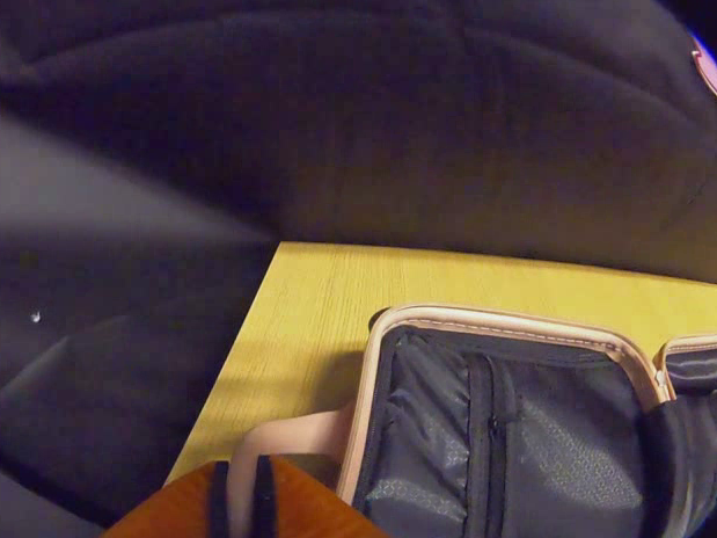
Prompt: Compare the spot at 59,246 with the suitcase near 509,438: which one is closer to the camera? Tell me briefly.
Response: The suitcase near 509,438 sits closer.

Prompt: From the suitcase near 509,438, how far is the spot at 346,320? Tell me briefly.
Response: I get 19.4 centimeters.

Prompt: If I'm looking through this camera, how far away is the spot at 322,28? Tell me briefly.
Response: That's 21.2 centimeters.

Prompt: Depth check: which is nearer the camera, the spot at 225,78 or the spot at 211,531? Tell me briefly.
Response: The spot at 211,531 is closest.

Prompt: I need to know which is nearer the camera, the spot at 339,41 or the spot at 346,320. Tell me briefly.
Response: Going with the spot at 339,41.

